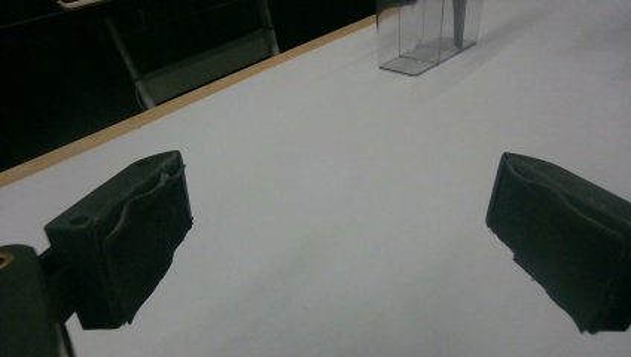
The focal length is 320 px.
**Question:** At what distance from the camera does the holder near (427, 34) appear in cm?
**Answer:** 34.2 cm

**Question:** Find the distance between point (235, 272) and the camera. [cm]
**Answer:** 18.8 cm

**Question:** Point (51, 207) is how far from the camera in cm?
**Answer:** 27.1 cm

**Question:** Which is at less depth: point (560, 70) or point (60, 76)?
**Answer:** point (560, 70)

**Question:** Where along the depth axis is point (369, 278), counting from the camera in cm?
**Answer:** 17.1 cm

